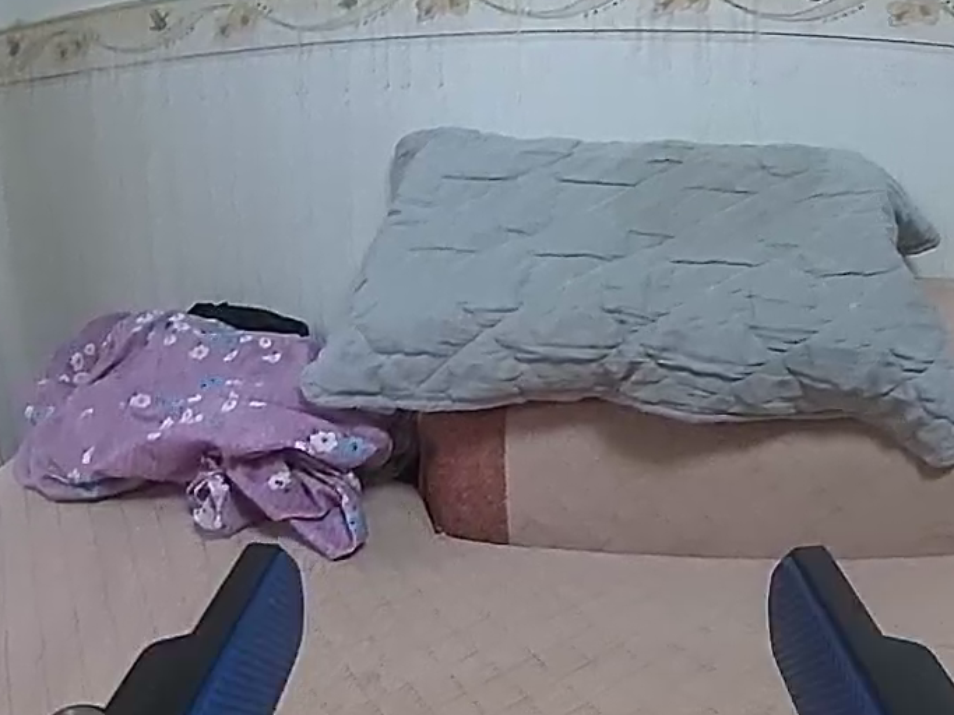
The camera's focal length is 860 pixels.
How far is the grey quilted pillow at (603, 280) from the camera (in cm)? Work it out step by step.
True span ≈ 57.1 cm
Edges: (367, 258), (937, 313)
Span in the image = √((937 − 367)² + (313 − 258)²) = 573 px
Depth = focal length × true span ÷ span in the image = 860 × 57.1 ÷ 573 = 85.7 cm
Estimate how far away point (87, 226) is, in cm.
120.4
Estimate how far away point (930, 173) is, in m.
0.99
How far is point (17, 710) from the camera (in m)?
0.53
